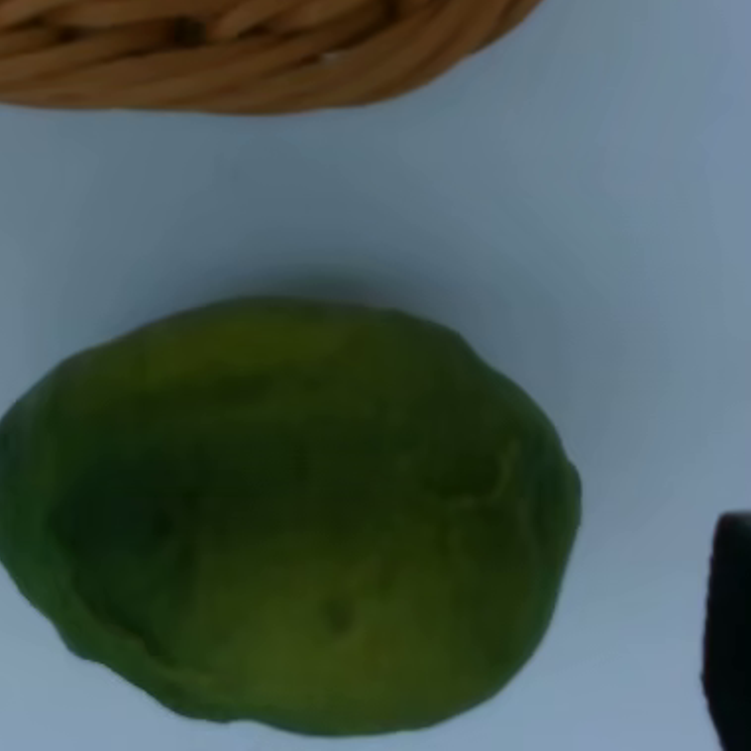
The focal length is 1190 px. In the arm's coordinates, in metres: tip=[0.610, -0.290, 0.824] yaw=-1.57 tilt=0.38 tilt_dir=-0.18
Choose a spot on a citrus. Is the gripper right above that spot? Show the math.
Citrus: pixel (282, 514)
Spot straight below the gripper: (263, 545)
Error right in the picture ≈ 0.002 m
Error up in the picture ≈ 0.004 m
Picture right, in the arm's axes = (cos(yaw), sin(yaw)) = (cos(-1.57), sin(-1.57)) = (0.001, -1.000)
Picture up, in the arm's axes = (-sin(yaw), cos(yaw)) = (1.000, 0.001)
Move = error right × picture right + error up × picture up = 0.002 × (0.001, -1.000) + 0.004 × (1.000, 0.001) = (0.004, -0.002) m
Goal = tip + move = (0.610, -0.290) + (0.004, -0.002) = (0.614, -0.292) m
Length of the move = √(0.004² + (-0.002)²) = 0.004 m
Lined up (within 0.02 m)? 0.004 < 0.02, so yes
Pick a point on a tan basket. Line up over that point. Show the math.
Tan basket: pixel (100, 0)
Spot straight below the gripper: (263, 545)
Error right in the picture ≈ -0.019 m
Error up in the picture ≈ 0.063 m
Picture right, in the arm's axes = (cos(yaw), sin(yaw)) = (cos(-1.57), sin(-1.57)) = (0.001, -1.000)
Picture up, in the arm's axes = (-sin(yaw), cos(yaw)) = (1.000, 0.001)
Move = error right × picture right + error up × picture up = -0.019 × (0.001, -1.000) + 0.063 × (1.000, 0.001) = (0.063, 0.019) m
Goal = tip + move = (0.610, -0.290) + (0.063, 0.019) = (0.673, -0.271) m
Length of the move = √(0.063² + 0.019²) = 0.066 m
Already lined up (within 0.02 m)? 0.066 ≥ 0.02, so no
